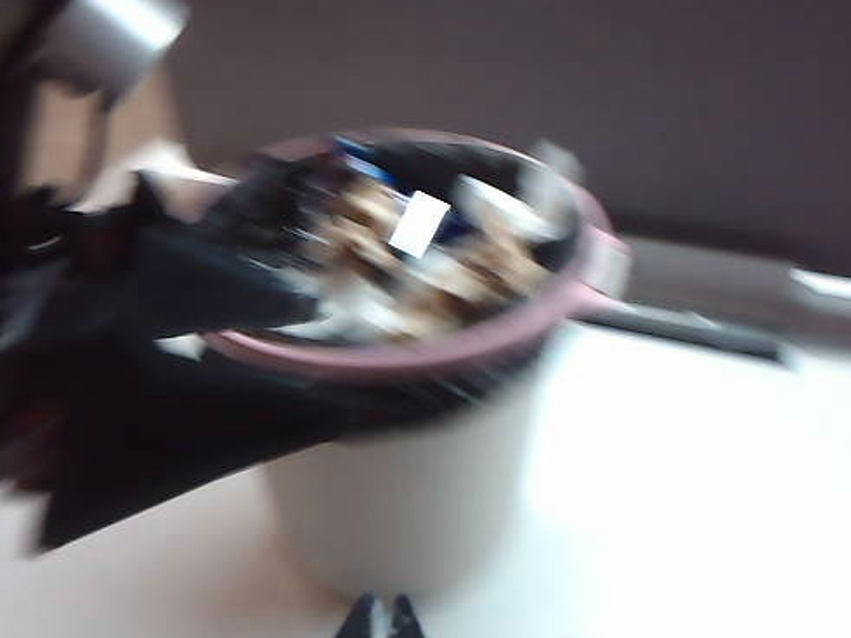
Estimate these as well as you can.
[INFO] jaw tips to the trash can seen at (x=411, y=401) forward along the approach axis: 233 mm
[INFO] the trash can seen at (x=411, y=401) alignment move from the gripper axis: left: 16 mm, then down: 159 mm
